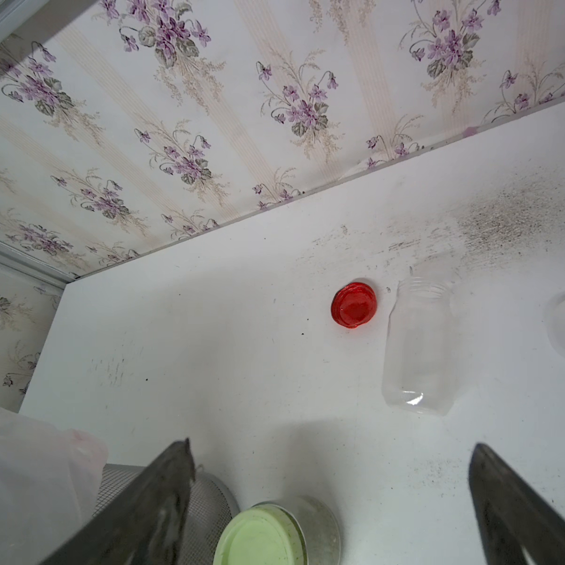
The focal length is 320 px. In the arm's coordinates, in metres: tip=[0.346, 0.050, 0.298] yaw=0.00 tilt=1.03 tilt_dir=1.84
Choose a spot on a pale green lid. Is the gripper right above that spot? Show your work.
Pale green lid: pixel (262, 536)
Going straight down, the gripper lands at: (440, 470)
Error right in the picture: about -0.141 m
Error up in the picture: about -0.048 m
Picture right, in the arm's axes = (cos(yaw), sin(yaw)) = (cos(0.00), sin(0.00)) = (1.000, 0.000)
Picture up, in the arm's axes = (-sin(yaw), cos(yaw)) = (0.000, 1.000)
Move = error right * picture right + error up * picture up = -0.141 * (1.000, 0.000) + (-0.048) * (0.000, 1.000) = (-0.141, -0.048) m
Target = tip + move = (0.346, 0.050) + (-0.141, -0.048) = (0.205, 0.002) m
Distance to move = sqrt((-0.141)^2 + (-0.048)^2) = 0.149 m
Lined up (within 0.02 m)? 0.149 >= 0.02, so no
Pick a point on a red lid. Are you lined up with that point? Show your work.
Red lid: pixel (353, 309)
Going straight down, the gripper lands at: (440, 470)
Error right in the picture: about -0.086 m
Error up in the picture: about 0.183 m
Picture right, in the arm's axes = (cos(yaw), sin(yaw)) = (cos(0.00), sin(0.00)) = (1.000, 0.000)
Picture up, in the arm's axes = (-sin(yaw), cos(yaw)) = (0.000, 1.000)
Move = error right * picture right + error up * picture up = -0.086 * (1.000, 0.000) + 0.183 * (0.000, 1.000) = (-0.086, 0.183) m
Target = tip + move = (0.346, 0.050) + (-0.086, 0.183) = (0.260, 0.233) m
Distance to move = sqrt((-0.086)^2 + 0.183^2) = 0.202 m
Lined up (within 0.02 m)? 0.202 >= 0.02, so no
